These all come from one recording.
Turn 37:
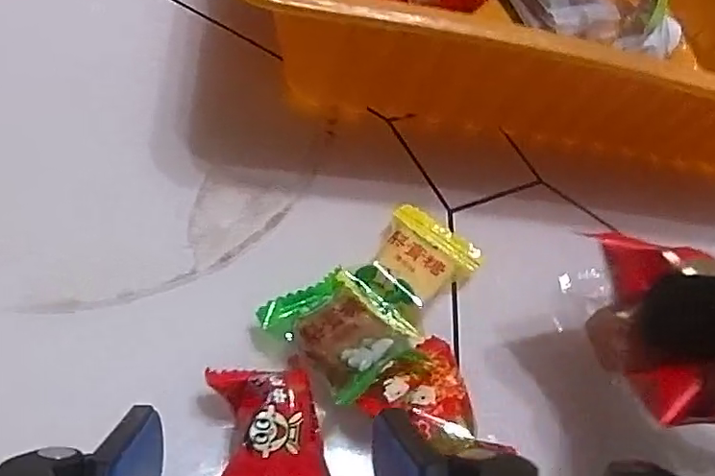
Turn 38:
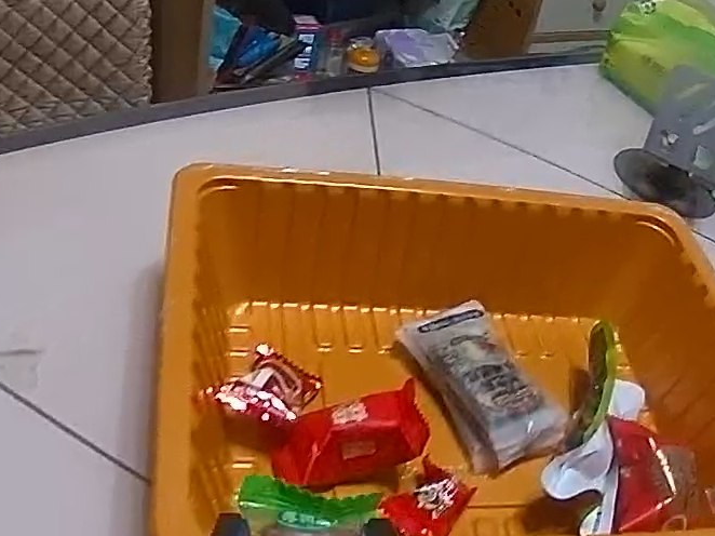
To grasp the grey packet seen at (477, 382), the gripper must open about 4.3 cm.
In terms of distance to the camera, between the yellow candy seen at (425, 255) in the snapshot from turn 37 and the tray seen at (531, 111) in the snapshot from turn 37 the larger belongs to the tray.
